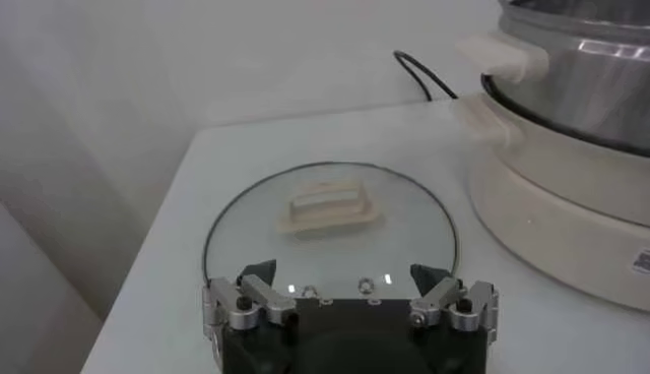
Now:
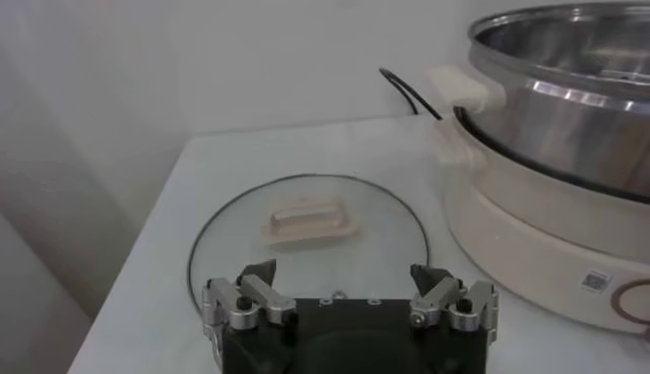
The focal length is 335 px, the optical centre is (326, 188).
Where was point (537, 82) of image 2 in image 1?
[583, 41]
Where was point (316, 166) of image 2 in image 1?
[330, 154]
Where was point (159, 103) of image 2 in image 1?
[167, 94]
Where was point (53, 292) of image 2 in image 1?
[63, 290]
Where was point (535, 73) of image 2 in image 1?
[581, 30]
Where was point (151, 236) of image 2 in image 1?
[163, 228]
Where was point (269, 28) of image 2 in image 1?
[279, 14]
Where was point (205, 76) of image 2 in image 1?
[214, 66]
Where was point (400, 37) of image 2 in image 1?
[414, 20]
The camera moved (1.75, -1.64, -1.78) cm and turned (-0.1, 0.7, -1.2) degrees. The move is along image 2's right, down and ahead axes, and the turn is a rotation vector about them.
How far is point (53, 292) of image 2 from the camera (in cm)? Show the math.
Same point in image 1: (63, 290)
Lens distortion: small
Without the rotation = (63, 290) rotated by (0.1, -0.7, 1.2) degrees = (54, 285)
Parallax in y = 285 - 292 = -7 px, too small to triangulate
Depth ≈ 59.4 cm
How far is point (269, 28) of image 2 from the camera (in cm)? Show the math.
Same point in image 1: (279, 14)
Lens distortion: small
Without the rotation = (279, 14) rotated by (0.1, -0.7, 1.2) degrees = (278, 12)
Parallax in y = 12 - 28 = -16 px
Pixels from centre = 12 - 188 = -176 px
Depth = (focal length · move down - pixels from centre · move ahead) / parallax = (335 · (-1.64) - (-176) · (-1.78)) / (-16) = (-549.4 - 313.28) / (-16) = -862.68 / (-16) = 53.9 cm
